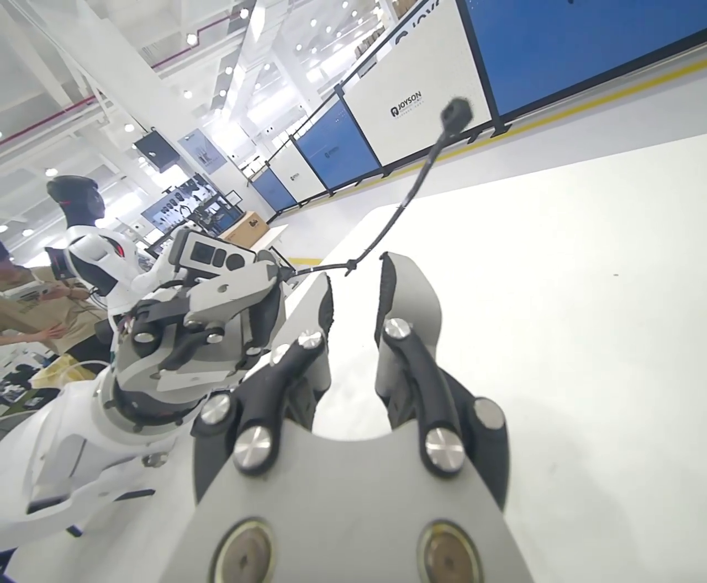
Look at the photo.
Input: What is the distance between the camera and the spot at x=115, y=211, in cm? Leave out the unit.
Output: 470.2
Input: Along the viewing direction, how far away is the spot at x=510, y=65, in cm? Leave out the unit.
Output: 178.0
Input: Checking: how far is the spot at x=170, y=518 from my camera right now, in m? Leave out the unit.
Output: 1.270
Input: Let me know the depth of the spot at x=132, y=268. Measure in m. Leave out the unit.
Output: 1.225
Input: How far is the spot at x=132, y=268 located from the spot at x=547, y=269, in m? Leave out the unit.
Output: 1.647
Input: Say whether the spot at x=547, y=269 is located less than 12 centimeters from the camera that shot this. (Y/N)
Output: N
